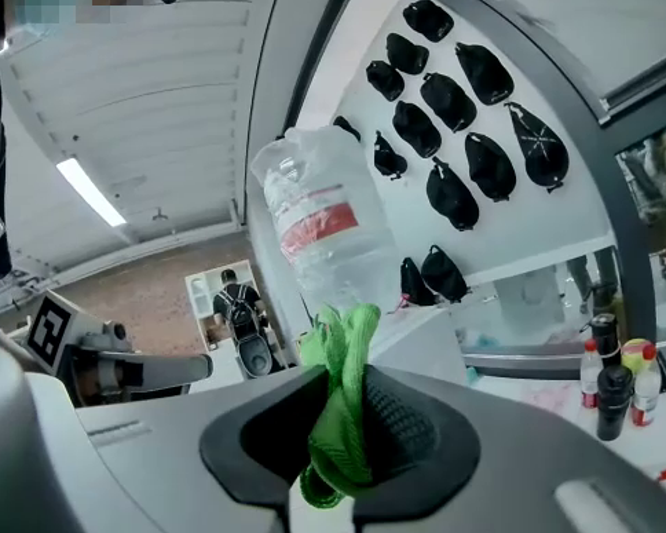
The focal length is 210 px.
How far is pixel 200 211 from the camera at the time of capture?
3.027 m

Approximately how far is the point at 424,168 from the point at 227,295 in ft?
7.667

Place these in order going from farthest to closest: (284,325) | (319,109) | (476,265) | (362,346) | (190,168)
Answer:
(284,325) → (190,168) → (319,109) → (476,265) → (362,346)

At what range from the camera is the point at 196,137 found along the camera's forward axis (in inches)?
69.94

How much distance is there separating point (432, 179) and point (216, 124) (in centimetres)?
223.1

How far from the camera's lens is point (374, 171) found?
41.28 inches

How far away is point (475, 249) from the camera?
27.38 inches

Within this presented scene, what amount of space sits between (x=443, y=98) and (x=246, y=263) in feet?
10.986

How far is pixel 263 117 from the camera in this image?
1.662 m

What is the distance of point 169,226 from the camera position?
296.0cm

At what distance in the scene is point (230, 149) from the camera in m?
2.176

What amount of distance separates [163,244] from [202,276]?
2.930 ft

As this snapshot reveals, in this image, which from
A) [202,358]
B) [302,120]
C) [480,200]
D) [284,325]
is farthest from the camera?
[284,325]

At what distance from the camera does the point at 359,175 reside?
1.407 ft

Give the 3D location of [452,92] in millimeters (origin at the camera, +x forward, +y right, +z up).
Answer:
(501, 384, 572)

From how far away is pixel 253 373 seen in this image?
2163 millimetres

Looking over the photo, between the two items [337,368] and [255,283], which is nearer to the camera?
[337,368]

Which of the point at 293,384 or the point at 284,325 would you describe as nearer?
the point at 293,384

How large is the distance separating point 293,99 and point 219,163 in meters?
1.342

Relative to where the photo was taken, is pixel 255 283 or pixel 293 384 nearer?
pixel 293 384

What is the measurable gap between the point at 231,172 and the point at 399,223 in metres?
2.584

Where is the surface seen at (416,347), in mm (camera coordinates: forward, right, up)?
(354, 154, -152)

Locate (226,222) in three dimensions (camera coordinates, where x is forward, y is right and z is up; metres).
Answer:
(3.407, -1.877, 0.772)
